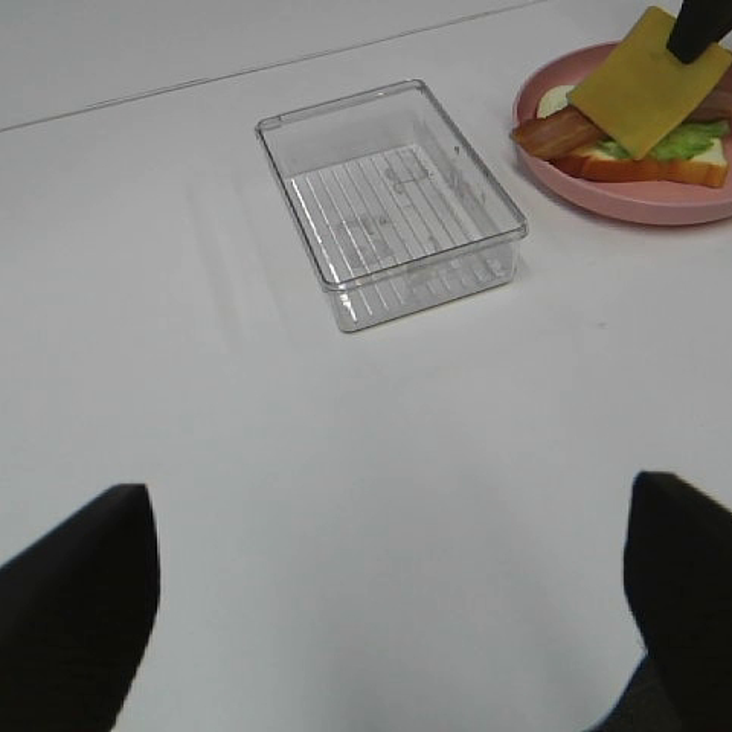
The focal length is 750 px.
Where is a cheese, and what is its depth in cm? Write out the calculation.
Location: (641, 92)
Edges: (616, 46), (688, 113)
Apparent size = sqrt((688 - 616)**2 + (113 - 46)**2) = 98 px
Actual size ~ 6.9 cm
Distance = focal length * actual size / apparent size = 750 * 6.9 / 98 = 52.8 cm
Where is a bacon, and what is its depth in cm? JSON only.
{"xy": [552, 136], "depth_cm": 53.6}
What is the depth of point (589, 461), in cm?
40.3
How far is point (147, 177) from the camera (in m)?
0.598
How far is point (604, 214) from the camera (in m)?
0.520
